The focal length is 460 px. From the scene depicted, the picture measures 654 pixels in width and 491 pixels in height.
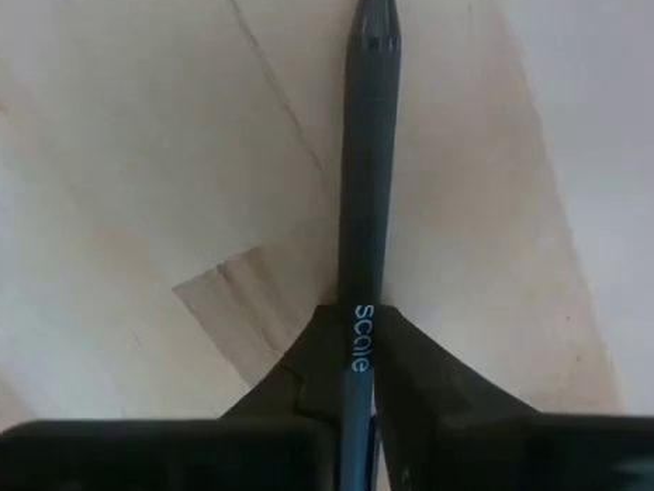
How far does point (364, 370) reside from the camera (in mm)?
99

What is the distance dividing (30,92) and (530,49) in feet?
0.318

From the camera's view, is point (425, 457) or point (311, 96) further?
point (311, 96)

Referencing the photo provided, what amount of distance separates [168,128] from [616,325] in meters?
0.119

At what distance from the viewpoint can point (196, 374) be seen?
0.382 feet

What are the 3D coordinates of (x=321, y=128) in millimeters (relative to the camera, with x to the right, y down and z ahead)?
(-1, -24, 93)

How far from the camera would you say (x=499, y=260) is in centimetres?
10.9

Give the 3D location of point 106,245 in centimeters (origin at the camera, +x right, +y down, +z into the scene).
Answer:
(-4.9, 0.0, 9.9)

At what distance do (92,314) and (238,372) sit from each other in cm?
3.8

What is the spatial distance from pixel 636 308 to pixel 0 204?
0.152 meters

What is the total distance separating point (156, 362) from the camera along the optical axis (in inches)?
4.48

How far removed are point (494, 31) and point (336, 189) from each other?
0.043 m

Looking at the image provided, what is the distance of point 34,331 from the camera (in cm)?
10.7

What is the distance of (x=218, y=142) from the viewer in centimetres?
9.2

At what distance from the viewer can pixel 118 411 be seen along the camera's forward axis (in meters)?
0.119

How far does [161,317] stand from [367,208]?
5.6 cm

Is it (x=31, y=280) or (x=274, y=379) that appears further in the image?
(x=31, y=280)

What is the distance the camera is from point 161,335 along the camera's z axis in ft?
0.362

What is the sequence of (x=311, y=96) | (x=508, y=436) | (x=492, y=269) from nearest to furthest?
1. (x=508, y=436)
2. (x=311, y=96)
3. (x=492, y=269)

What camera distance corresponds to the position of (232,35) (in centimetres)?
8.4

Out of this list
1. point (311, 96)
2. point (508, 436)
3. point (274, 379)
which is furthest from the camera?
point (311, 96)

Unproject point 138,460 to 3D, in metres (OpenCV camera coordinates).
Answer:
(-0.015, 0.017, 0.035)

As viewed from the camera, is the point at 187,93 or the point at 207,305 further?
the point at 207,305
